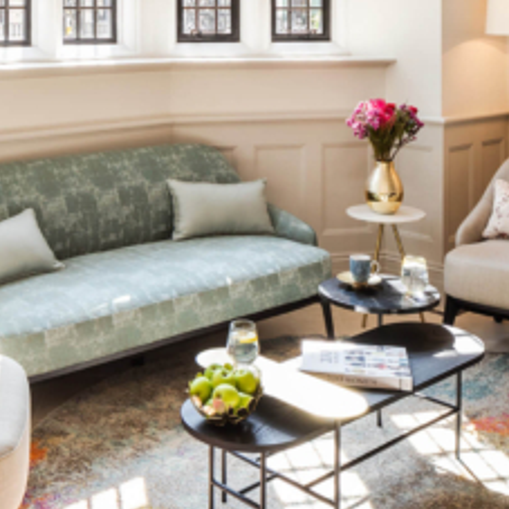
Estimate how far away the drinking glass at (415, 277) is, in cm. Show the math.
Opposite edges: (414, 255), (415, 299)
True size ≈ 17.6 cm
Size in the image = √((415 − 414)² + (299 − 255)²) = 44 px
Focal length ≈ 910 px
Distance = focal length × true size / size in the image = 910 × 17.6 / 44 = 364.0 cm
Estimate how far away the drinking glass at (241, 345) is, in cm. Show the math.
Opposite edges: (243, 319), (243, 366)
True size ≈ 14.1 cm
Size in the image = 366 − 319 = 47 px
Distance = focal length × true size / size in the image = 910 × 14.1 / 47 = 273.0 cm
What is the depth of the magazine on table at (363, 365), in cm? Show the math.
Opposite edges: (301, 359), (411, 369)
True size ≈ 35.6 cm
Size in the image = √((411 − 301)² + (369 − 359)²) = 110 px
Distance = focal length × true size / size in the image = 910 × 35.6 / 110 = 294.5 cm
